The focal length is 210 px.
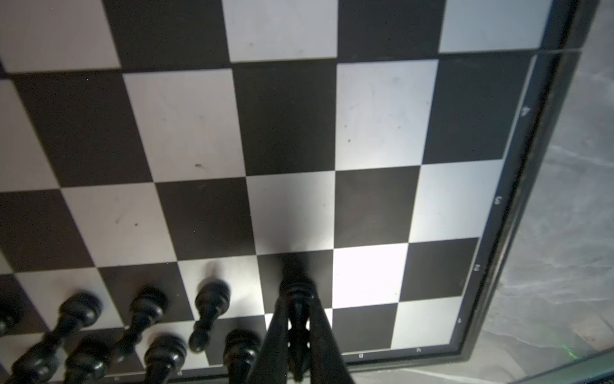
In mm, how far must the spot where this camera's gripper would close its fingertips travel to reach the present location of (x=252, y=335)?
41

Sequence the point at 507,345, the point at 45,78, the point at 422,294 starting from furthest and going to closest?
the point at 507,345, the point at 422,294, the point at 45,78

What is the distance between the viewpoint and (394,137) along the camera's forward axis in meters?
0.084

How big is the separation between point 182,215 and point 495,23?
132mm

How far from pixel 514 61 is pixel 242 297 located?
14.3 centimetres

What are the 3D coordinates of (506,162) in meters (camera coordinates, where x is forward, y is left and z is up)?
(0.091, -0.087, 0.010)

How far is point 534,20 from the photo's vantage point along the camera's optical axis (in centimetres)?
7.3

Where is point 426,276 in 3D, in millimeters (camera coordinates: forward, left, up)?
(110, -65, -42)

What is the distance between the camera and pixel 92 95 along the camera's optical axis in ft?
0.239

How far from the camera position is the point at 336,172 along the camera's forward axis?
87mm

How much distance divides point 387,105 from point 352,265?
0.068 metres

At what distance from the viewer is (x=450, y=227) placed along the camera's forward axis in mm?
100

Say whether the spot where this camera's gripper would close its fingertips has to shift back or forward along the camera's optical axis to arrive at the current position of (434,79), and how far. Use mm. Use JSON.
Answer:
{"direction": "back", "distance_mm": 17}

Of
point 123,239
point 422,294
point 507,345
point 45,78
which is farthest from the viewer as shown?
point 507,345

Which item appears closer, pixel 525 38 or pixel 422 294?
pixel 525 38

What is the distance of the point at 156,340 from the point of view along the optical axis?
11.2 centimetres

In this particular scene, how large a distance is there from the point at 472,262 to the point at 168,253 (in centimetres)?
14.6

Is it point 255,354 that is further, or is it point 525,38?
point 255,354

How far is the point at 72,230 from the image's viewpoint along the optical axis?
0.090m

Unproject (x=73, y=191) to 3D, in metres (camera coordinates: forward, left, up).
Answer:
(0.084, 0.088, -0.001)

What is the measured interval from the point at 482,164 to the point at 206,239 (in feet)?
0.398

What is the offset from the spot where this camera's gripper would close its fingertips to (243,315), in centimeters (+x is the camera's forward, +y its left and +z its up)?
(1.7, 2.8, -1.0)

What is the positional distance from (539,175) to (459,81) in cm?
8.8

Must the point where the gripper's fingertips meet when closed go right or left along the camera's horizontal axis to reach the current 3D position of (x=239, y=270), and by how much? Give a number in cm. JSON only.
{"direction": "left", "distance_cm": 2.7}

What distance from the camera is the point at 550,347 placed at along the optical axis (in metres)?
0.170

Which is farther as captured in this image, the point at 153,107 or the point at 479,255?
the point at 479,255

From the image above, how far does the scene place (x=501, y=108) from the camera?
0.271ft
